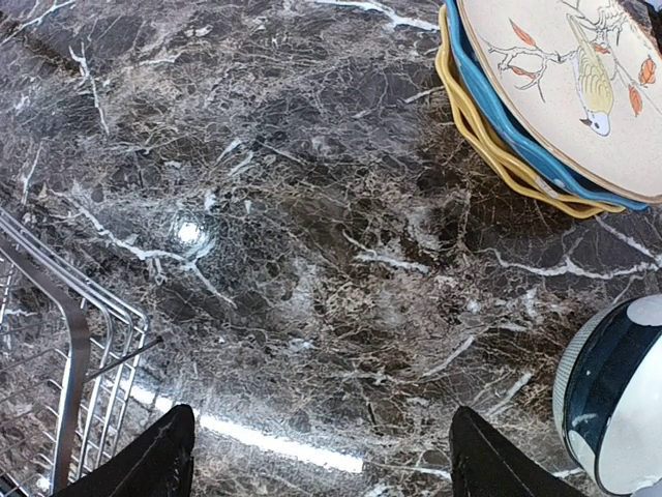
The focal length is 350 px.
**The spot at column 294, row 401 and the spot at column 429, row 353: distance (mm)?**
96 mm

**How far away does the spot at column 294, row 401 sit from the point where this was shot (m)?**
0.226 m

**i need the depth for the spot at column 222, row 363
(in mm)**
235 mm

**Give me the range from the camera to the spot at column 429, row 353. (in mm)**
217 mm

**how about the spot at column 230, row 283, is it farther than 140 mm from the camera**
Yes

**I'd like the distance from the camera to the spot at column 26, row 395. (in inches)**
10.2 in

